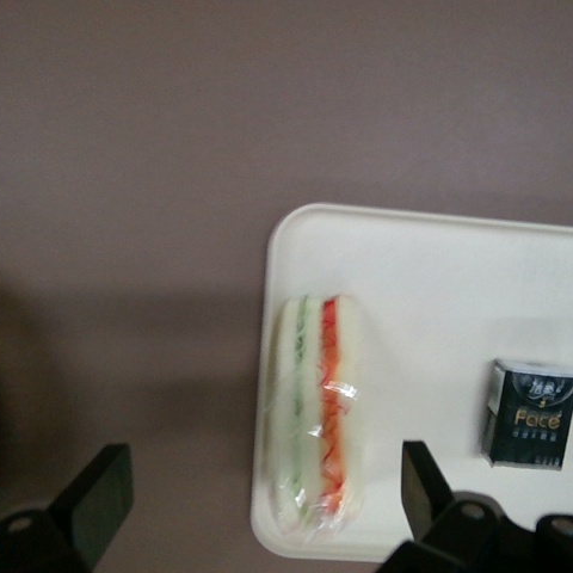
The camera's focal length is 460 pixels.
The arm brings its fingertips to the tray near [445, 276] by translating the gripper four inches right, one inch up and seven inches forward.
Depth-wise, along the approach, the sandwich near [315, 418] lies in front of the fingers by four inches.
